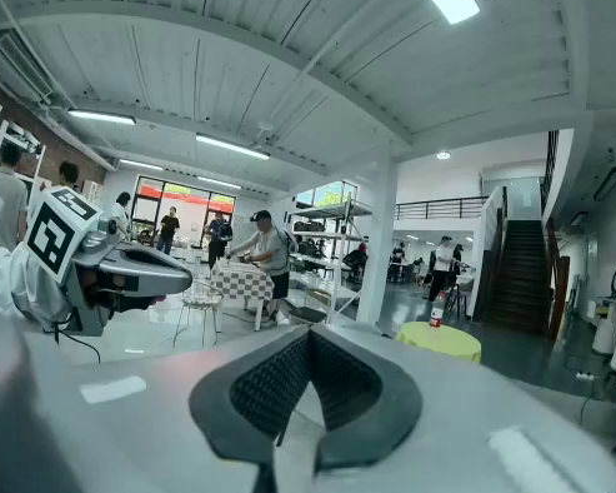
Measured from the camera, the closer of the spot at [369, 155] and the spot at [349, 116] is the spot at [349, 116].
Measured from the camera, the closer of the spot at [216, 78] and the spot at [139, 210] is the spot at [216, 78].
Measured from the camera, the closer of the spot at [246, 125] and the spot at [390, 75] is the spot at [390, 75].
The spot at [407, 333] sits 1.17 metres from the camera.
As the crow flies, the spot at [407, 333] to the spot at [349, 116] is 2.33 metres.
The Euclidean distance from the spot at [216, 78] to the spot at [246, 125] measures 0.96 metres.
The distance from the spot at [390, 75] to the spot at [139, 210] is 6.93 metres.
